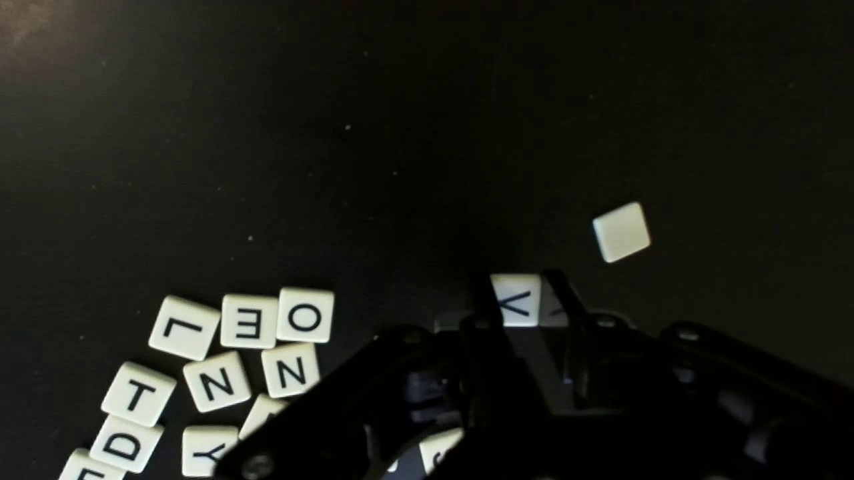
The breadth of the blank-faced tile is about 2.2 centimeters.
